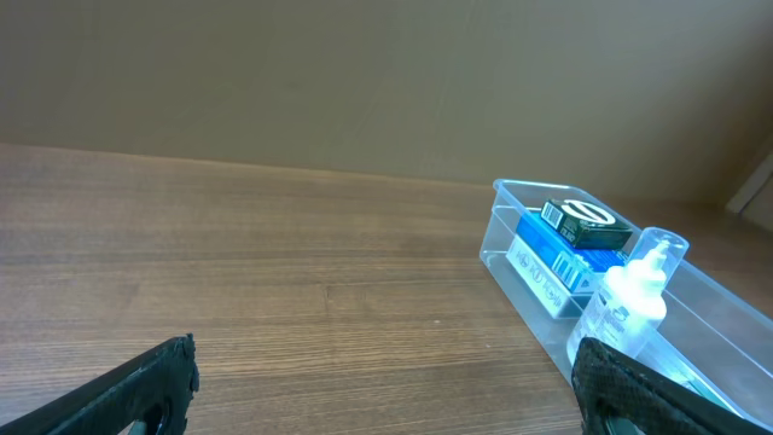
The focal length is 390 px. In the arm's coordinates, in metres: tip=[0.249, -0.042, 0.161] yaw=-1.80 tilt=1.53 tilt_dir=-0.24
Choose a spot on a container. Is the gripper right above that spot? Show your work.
Container: pixel (707, 349)
Going straight down, the gripper lands: below the image
Gap right in the image ≈ 0.312 m
Gap up in the image ≈ 0.176 m
Image right, in the arm's axes = (cos(yaw), sin(yaw)) = (cos(-1.80), sin(-1.80)) = (-0.227, -0.974)
Image up, in the arm's axes = (-sin(yaw), cos(yaw)) = (0.974, -0.227)
Move = gap right × image right + gap up × image up = 0.312 × (-0.227, -0.974) + 0.176 × (0.974, -0.227) = (0.101, -0.344) m
Target = tip + move = (0.249, -0.042) + (0.101, -0.344) = (0.350, -0.386) m
Length of the move = √(0.101² + (-0.344)²) = 0.359 m
Lined up (within 0.02 m)? 0.359 ≥ 0.02, so no
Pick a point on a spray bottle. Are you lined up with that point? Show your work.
Spray bottle: pixel (623, 314)
Going straight down, the gripper lands: below the image
Gap right in the image ≈ 0.203 m
Gap up in the image ≈ 0.157 m
Image right, in the arm's axes = (cos(yaw), sin(yaw)) = (cos(-1.80), sin(-1.80)) = (-0.227, -0.974)
Image up, in the arm's axes = (-sin(yaw), cos(yaw)) = (0.974, -0.227)
Move = gap right × image right + gap up × image up = 0.203 × (-0.227, -0.974) + 0.157 × (0.974, -0.227) = (0.107, -0.233) m
Target = tip + move = (0.249, -0.042) + (0.107, -0.233) = (0.356, -0.275) m
Length of the move = √(0.107² + (-0.233)²) = 0.256 m
Lined up (within 0.02 m)? 0.256 ≥ 0.02, so no
